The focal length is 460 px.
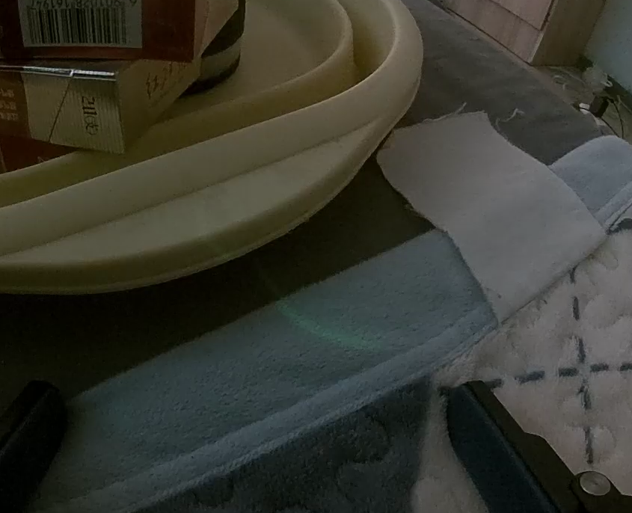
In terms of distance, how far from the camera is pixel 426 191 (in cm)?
15.0

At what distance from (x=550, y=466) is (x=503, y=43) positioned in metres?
1.792

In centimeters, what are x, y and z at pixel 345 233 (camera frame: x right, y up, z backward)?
(0.9, 0.7, -13.8)

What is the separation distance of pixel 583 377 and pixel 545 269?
0.037 metres

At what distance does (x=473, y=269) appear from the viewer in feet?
0.433

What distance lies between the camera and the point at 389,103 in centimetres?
12.5

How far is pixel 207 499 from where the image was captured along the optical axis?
82 millimetres

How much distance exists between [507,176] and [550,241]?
0.098ft

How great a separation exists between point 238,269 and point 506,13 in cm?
175.6

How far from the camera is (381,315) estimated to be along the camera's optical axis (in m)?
0.120

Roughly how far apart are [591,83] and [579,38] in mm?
187

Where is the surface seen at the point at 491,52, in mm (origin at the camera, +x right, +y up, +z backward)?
(101, 112, -230)

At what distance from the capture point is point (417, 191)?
0.150 metres

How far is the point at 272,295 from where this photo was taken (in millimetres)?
121

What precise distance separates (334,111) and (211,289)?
56 mm

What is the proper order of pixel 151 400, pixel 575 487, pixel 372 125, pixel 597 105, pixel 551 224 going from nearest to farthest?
pixel 575 487 → pixel 151 400 → pixel 372 125 → pixel 551 224 → pixel 597 105

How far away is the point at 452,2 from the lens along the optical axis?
5.284 ft

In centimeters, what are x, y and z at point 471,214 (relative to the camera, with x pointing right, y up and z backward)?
(5.0, 1.3, -14.4)

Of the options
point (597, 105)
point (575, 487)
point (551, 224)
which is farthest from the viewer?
point (597, 105)

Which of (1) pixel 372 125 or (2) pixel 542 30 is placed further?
(2) pixel 542 30

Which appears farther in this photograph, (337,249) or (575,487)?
(337,249)

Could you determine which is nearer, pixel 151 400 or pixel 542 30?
pixel 151 400

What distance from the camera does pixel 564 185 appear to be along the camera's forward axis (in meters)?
0.163
